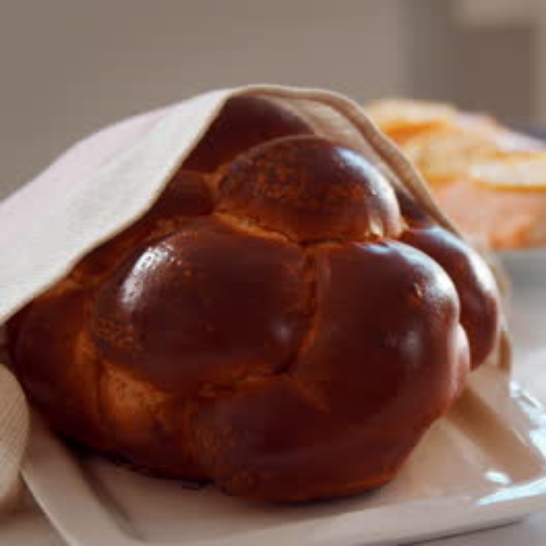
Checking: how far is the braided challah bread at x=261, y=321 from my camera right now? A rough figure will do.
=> 23 in
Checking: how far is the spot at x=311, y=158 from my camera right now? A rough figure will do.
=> 24 in
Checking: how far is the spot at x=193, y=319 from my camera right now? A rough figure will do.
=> 23 in
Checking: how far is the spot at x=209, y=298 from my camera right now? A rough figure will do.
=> 23 in
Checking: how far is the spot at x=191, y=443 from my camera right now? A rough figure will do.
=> 23 in
